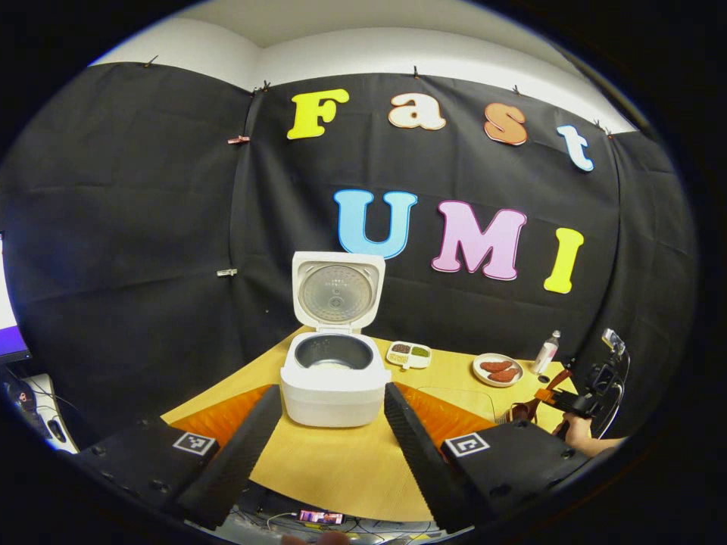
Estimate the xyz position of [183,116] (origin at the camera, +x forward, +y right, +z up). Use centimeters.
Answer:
(58.0, -70.2, 75.4)

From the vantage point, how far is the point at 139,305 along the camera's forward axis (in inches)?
22.58

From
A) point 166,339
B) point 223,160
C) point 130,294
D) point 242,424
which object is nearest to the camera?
point 242,424

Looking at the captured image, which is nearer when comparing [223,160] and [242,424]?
[242,424]

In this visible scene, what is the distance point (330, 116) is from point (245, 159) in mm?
467

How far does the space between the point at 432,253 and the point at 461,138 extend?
55.5cm

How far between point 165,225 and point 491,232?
1236mm

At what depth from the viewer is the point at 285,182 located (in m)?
0.973

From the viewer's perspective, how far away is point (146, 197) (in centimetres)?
55.4

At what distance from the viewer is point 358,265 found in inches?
24.32

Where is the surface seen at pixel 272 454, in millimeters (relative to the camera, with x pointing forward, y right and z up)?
(341, -172, -435)

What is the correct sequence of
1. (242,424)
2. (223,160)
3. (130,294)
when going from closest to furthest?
1. (242,424)
2. (130,294)
3. (223,160)

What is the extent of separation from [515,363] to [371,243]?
0.798m

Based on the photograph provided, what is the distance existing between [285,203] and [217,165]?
0.392 m

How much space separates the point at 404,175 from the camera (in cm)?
87.4

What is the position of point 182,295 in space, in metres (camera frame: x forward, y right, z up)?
(0.766, -0.714, -0.103)

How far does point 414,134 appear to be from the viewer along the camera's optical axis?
81.9 centimetres

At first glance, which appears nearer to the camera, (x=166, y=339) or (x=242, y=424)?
(x=242, y=424)

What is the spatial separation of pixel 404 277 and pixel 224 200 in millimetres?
879

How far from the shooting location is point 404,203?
89.8cm

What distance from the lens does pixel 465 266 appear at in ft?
2.903

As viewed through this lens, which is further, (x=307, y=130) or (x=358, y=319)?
(x=307, y=130)

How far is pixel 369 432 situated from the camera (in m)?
0.451
